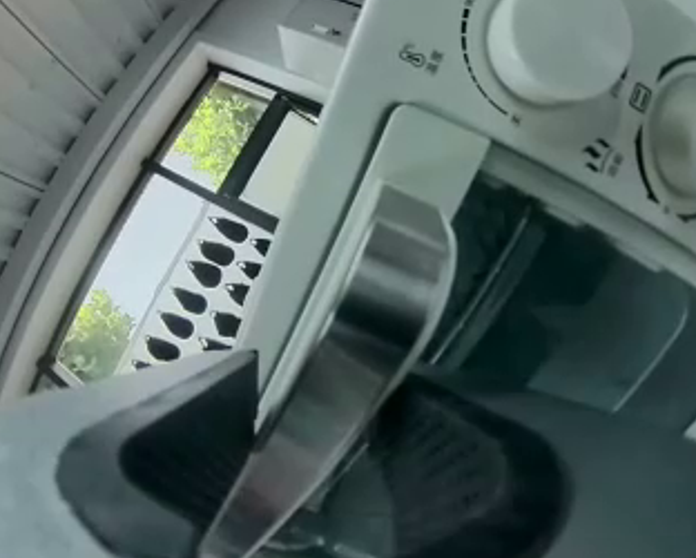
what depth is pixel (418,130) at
9.7 cm
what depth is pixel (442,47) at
8.0 cm
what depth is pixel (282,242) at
12.0 cm
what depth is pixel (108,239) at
209.4 cm
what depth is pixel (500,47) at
7.2 cm
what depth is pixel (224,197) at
209.0 cm
